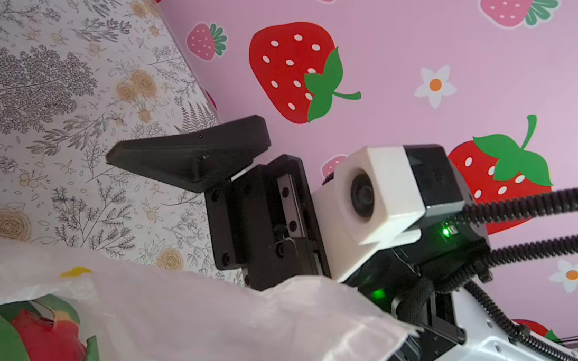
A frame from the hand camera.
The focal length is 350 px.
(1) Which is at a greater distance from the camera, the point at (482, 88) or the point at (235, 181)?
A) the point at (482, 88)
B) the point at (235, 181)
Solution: A
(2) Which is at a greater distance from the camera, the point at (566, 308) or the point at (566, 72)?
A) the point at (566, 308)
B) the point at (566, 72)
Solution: A
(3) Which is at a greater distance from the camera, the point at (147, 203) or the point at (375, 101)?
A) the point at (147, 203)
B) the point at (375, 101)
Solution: B
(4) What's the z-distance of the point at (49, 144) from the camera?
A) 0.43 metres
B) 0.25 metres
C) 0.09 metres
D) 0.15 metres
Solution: A
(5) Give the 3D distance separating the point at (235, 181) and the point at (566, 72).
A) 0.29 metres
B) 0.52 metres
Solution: B
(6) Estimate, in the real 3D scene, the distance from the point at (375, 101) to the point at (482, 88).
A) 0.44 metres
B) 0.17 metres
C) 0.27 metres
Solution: B
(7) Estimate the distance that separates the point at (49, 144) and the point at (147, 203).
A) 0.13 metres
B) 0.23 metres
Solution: A
